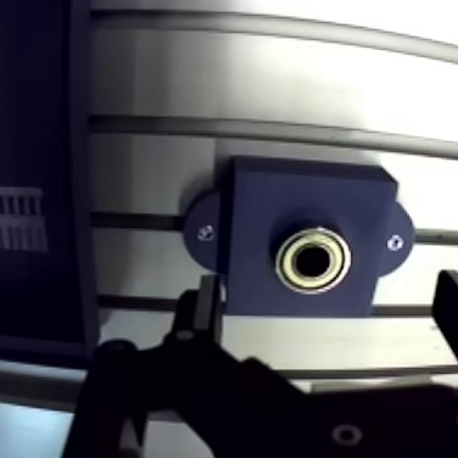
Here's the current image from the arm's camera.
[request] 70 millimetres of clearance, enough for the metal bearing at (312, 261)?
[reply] Yes
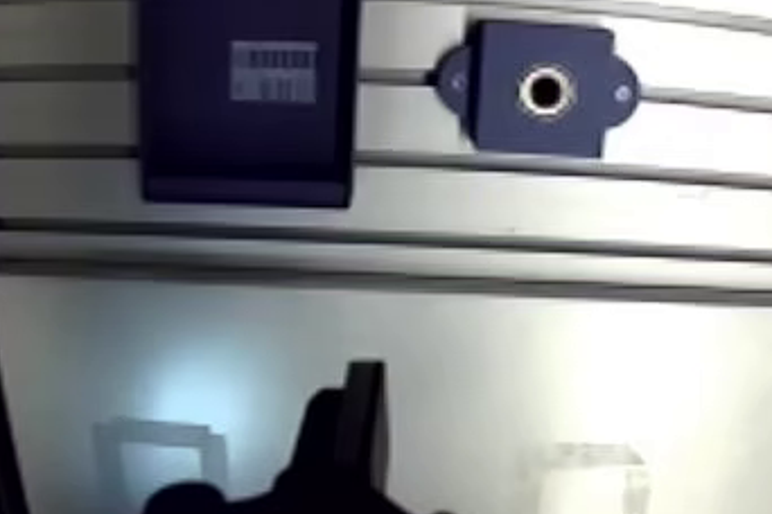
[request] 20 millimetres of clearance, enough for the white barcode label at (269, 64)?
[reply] No
